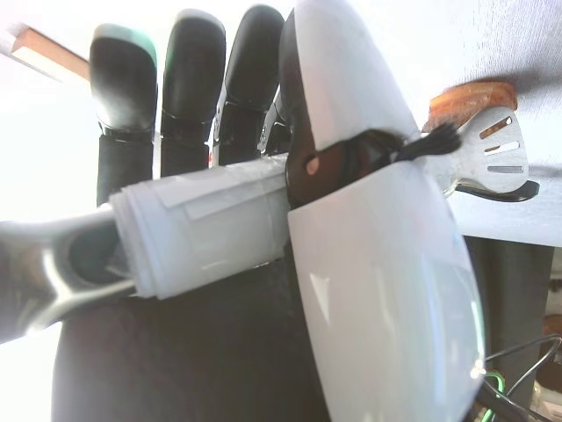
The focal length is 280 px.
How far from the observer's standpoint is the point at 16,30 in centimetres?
18.8

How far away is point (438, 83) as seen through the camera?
0.154 metres

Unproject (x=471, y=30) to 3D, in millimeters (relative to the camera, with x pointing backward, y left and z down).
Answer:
(-117, -84, -87)

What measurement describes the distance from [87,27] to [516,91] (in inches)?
10.47

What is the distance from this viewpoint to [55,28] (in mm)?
180

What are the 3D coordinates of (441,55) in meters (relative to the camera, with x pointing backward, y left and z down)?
(-0.135, -0.080, -0.086)

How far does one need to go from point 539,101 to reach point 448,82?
0.053m

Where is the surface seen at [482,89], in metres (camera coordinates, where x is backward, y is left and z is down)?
(-0.141, -0.105, -0.072)

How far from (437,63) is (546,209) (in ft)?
0.969

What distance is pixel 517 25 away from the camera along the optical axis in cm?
10.9

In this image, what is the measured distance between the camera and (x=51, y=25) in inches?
7.00

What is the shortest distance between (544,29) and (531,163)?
144mm

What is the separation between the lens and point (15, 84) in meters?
0.262

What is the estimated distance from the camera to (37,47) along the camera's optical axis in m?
0.186

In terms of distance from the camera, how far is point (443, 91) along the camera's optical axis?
160mm

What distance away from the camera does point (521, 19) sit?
0.106 m

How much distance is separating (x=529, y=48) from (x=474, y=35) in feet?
0.085
